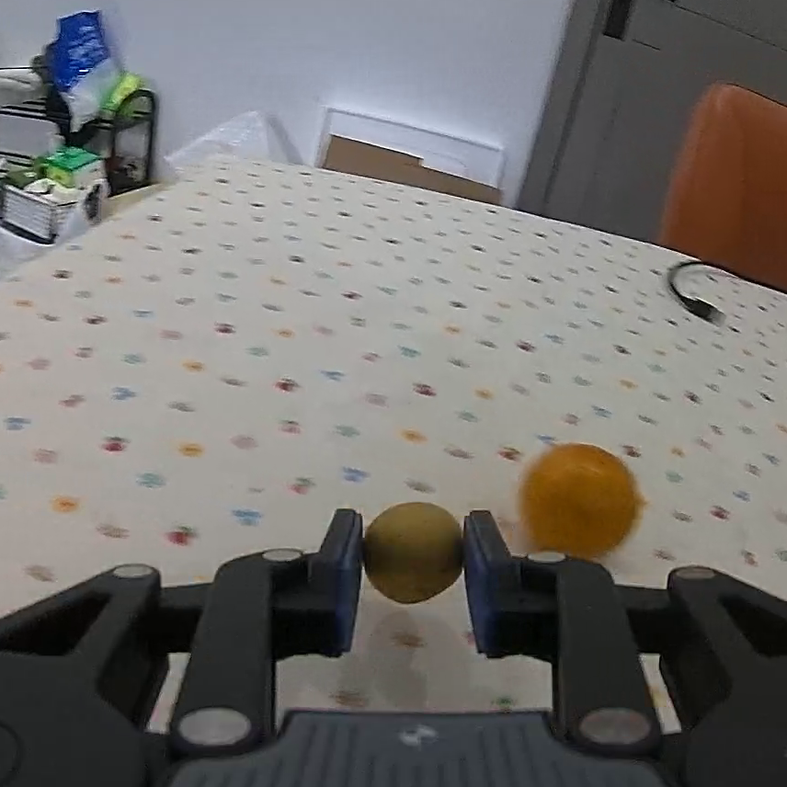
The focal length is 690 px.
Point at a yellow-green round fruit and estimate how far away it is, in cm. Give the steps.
Pixel: (411, 545)
Edges: (412, 502), (412, 602)
Size in pixels = 602 - 502 = 100 px
True size ≈ 2.2 cm
Distance = focal length * true size / size in pixels = 690 * 2.2 / 100 = 15.2 cm
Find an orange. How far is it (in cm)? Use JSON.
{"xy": [579, 496], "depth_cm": 20.1}
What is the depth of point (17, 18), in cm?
157.9
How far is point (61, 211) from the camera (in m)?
1.400
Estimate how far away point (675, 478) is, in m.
0.266
